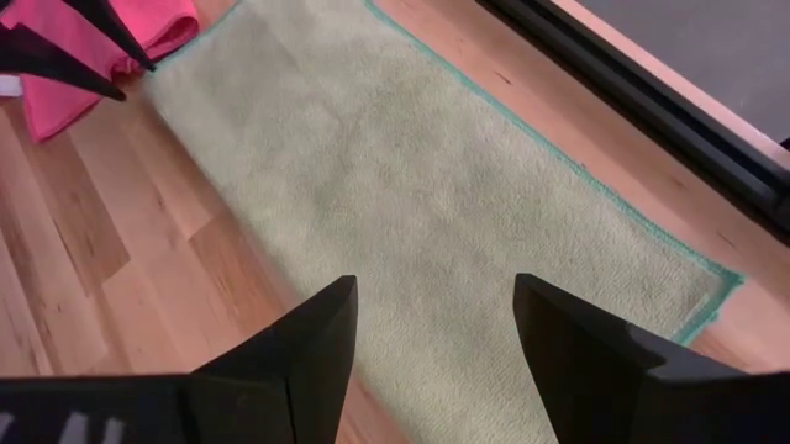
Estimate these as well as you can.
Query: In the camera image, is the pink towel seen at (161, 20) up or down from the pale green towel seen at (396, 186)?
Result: Up.
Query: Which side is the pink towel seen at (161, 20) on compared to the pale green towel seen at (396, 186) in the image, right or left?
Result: Left.
